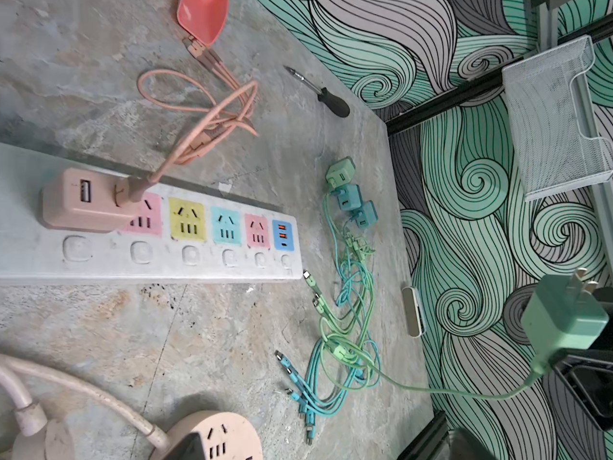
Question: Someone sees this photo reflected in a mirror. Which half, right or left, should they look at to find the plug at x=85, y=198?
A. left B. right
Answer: B. right

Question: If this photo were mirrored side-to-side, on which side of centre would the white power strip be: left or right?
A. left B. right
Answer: B. right

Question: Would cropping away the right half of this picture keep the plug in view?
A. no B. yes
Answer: B. yes

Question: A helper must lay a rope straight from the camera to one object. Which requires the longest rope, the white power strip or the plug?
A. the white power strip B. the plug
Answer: A. the white power strip

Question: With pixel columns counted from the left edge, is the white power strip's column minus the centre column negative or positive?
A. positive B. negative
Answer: B. negative

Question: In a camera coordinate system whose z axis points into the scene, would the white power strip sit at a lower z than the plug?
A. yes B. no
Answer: B. no

